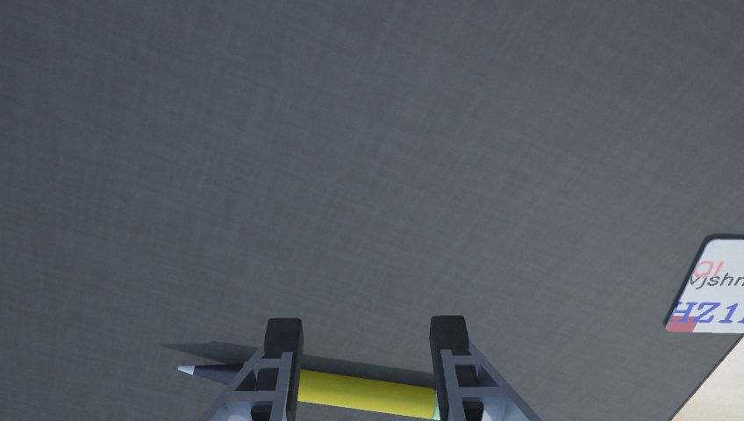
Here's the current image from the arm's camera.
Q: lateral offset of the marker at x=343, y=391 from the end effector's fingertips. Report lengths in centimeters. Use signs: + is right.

-1.1

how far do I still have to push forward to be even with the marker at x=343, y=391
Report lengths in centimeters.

5.7

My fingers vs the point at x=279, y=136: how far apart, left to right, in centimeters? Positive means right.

-3.0

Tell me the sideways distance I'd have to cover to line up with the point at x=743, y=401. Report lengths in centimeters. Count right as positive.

+19.3

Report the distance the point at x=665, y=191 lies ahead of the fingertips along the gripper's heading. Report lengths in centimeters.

6.1

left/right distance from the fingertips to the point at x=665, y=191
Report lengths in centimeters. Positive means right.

+11.2

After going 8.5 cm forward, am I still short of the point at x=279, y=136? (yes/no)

No

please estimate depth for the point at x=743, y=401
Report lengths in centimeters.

27.4

